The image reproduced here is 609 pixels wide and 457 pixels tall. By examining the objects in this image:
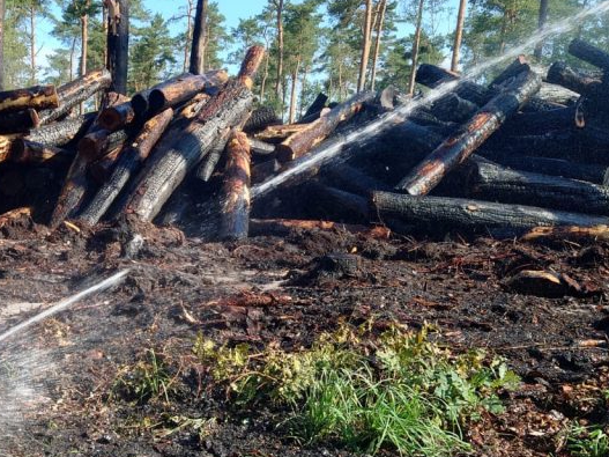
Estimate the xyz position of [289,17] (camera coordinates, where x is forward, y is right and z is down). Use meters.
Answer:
(39.64, -1.01, -11.33)

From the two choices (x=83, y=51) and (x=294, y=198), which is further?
(x=83, y=51)

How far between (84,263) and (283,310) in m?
2.75

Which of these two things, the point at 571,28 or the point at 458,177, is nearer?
the point at 458,177

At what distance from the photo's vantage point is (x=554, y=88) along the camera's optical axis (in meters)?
11.9

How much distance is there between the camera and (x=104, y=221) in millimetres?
8510

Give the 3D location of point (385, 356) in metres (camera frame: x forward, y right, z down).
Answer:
(4.10, 0.46, 0.75)

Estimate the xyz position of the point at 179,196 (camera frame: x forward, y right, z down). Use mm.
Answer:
(9321, -1690, -436)

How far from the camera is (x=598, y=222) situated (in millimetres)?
8341

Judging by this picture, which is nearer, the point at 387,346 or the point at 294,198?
the point at 387,346

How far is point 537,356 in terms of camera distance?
181 inches

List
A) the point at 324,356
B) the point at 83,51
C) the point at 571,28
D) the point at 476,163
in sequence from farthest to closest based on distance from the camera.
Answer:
the point at 571,28, the point at 83,51, the point at 476,163, the point at 324,356

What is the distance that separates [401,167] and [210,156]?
2775 millimetres

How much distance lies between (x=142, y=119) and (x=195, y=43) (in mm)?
7612

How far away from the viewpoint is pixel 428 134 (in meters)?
10.4

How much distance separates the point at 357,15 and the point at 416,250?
1246 inches

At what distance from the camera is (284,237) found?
8.51m

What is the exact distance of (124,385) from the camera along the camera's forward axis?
161 inches

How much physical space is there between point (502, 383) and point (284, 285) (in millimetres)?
2571

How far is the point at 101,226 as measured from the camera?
8147 mm

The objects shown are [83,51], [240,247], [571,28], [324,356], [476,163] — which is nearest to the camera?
[324,356]

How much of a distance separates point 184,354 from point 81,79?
8464 mm

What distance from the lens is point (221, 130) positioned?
9804 mm
